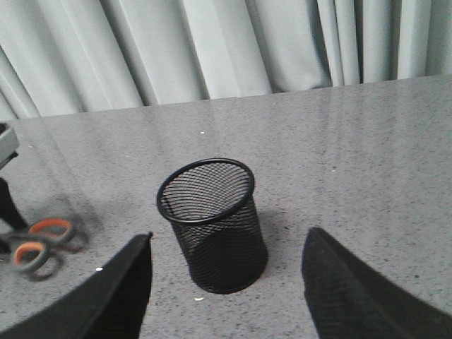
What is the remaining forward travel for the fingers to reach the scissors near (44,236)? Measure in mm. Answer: 268 millimetres
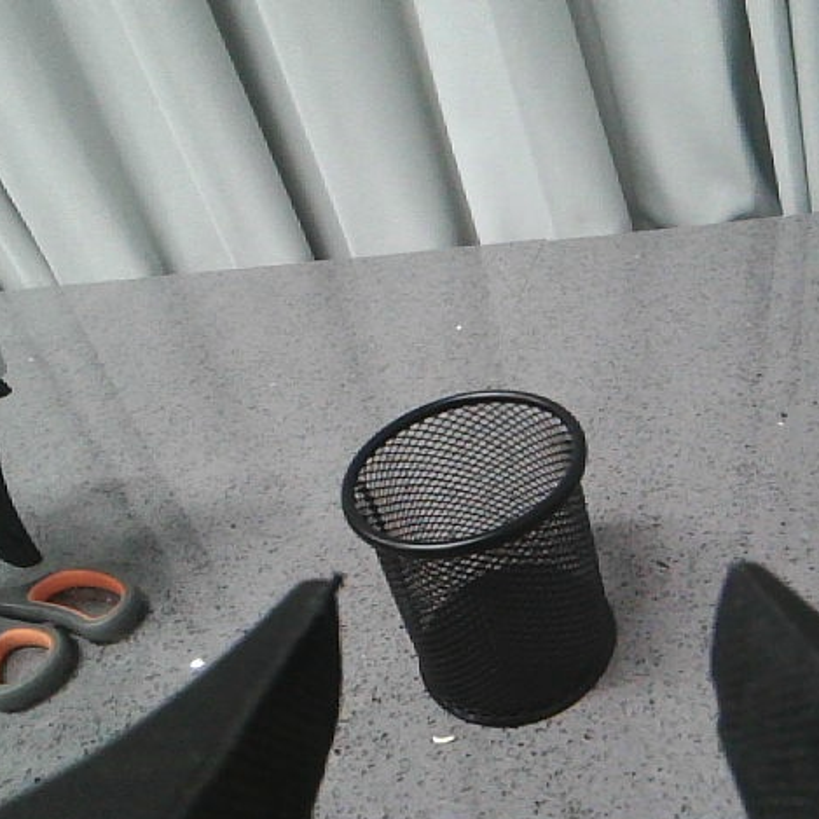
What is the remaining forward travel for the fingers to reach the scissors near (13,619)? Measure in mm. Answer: 254 millimetres
